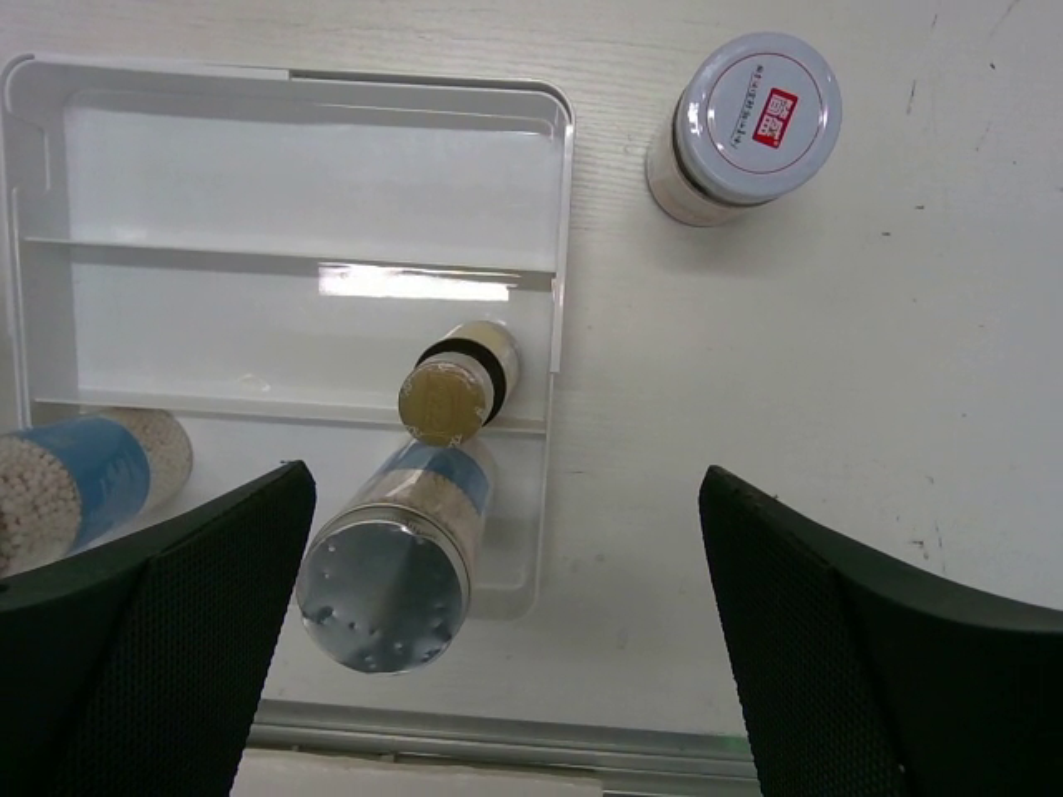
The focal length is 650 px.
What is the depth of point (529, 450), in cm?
36.2
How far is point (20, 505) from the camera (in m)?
0.24
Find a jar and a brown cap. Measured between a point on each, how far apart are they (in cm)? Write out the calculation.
Jar: pixel (754, 123), depth ~ 24.8 cm
Brown cap: pixel (444, 407), depth ~ 20.6 cm
Difference in the image plane ~ 15.8 cm
Depth difference = 24.8 - 20.6 = 4.2 cm
Total distance = sqrt(difference in the image plane**2 + depth difference**2) = sqrt(15.8**2 + 4.2**2) = 16.3 cm
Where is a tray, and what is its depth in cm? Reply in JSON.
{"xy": [244, 244], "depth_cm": 34.4}
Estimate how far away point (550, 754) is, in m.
0.40
